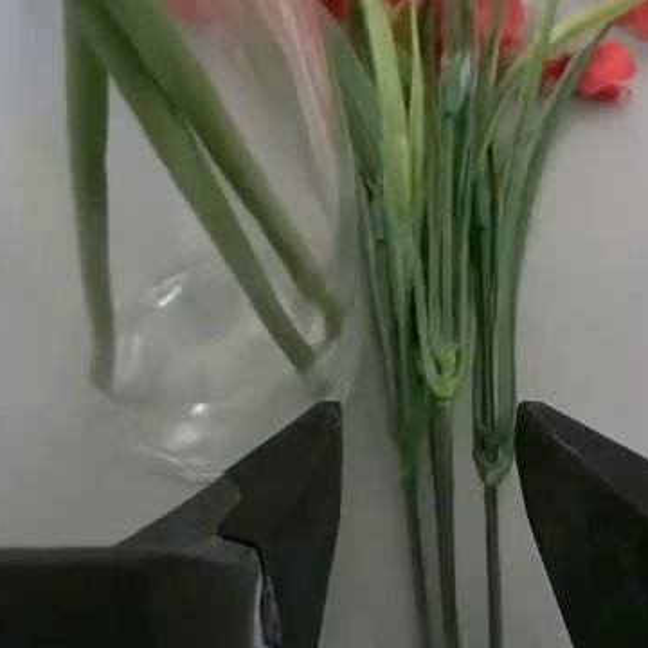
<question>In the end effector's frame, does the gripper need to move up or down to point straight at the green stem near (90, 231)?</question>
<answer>To aim directly at the green stem near (90, 231), the end effector must shift, in its own frame, up.</answer>
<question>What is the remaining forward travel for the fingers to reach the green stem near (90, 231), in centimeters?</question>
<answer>Moving straight along its axis, the tool tip reaches the level of the green stem near (90, 231) after 4.9 centimeters.</answer>
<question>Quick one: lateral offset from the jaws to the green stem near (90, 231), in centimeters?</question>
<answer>The side offset from the fingertips to the green stem near (90, 231) works out to 8.1 centimeters to the left.</answer>
